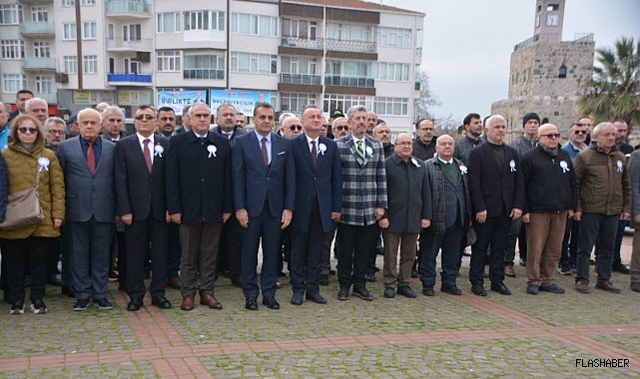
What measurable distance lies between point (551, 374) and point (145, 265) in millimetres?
5505

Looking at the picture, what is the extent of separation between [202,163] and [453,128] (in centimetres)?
4816

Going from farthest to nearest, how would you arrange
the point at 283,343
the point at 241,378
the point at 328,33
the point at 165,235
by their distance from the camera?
1. the point at 328,33
2. the point at 165,235
3. the point at 283,343
4. the point at 241,378

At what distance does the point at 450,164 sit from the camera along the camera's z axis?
8.00 metres

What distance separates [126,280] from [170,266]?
88 cm

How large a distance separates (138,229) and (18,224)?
1.25m

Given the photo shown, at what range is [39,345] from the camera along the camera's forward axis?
527cm

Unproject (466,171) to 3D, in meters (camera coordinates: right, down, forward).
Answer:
(2.10, -0.26, 7.98)

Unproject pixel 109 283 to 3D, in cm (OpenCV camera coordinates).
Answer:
(-302, 135, 799)

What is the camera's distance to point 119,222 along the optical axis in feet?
24.2

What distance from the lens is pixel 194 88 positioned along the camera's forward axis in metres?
44.8

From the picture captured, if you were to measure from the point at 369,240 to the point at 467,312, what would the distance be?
5.07 ft

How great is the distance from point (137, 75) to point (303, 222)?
140ft

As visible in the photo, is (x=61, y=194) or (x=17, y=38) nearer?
(x=61, y=194)

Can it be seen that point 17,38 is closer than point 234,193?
No

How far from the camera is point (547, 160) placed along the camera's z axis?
8.07 meters

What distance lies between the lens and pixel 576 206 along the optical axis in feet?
27.5

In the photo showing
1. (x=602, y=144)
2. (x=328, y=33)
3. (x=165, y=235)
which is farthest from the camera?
(x=328, y=33)

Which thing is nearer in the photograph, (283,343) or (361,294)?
(283,343)

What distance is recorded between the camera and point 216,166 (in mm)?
6617

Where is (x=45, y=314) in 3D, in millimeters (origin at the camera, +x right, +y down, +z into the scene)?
(-3112, 1420, 6312)

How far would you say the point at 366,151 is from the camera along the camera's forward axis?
7301 mm

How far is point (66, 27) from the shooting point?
48000mm
